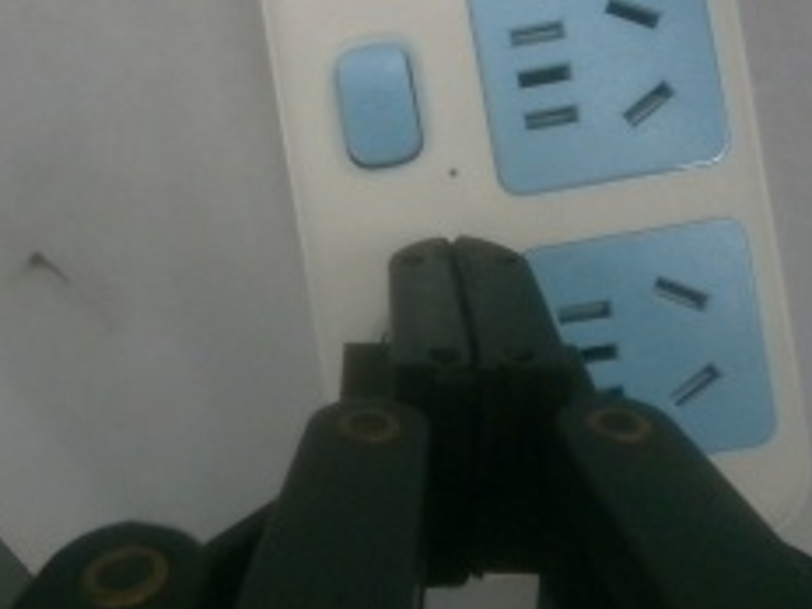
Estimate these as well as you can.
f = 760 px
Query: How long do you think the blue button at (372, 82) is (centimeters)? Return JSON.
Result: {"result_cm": 1.8}
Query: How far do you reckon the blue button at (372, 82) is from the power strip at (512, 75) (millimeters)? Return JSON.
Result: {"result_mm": 21}
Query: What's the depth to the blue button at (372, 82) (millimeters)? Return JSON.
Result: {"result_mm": 114}
